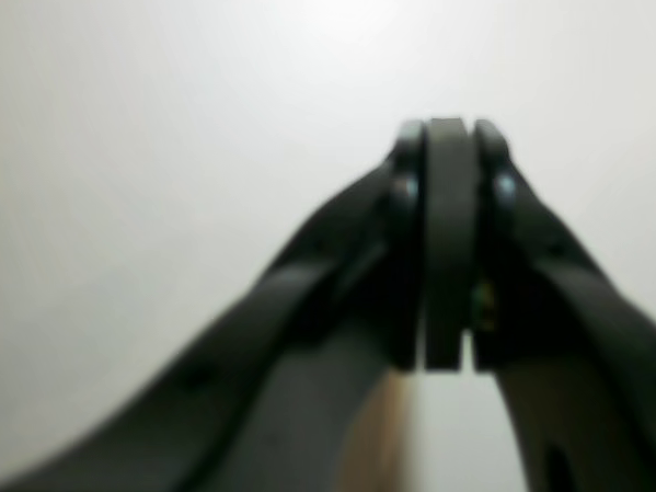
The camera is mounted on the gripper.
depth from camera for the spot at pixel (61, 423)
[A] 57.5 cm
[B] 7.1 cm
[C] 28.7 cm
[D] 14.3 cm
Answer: D
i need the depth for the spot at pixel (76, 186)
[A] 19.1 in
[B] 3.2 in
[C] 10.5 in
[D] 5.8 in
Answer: D
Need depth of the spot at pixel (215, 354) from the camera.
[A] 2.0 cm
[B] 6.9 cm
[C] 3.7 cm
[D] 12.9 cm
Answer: B
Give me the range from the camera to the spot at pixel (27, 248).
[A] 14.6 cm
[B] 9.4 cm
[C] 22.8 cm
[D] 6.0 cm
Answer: A
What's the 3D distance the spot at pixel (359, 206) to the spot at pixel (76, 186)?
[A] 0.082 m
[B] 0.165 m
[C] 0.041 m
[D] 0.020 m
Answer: A
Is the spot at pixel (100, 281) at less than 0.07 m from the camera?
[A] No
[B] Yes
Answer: A
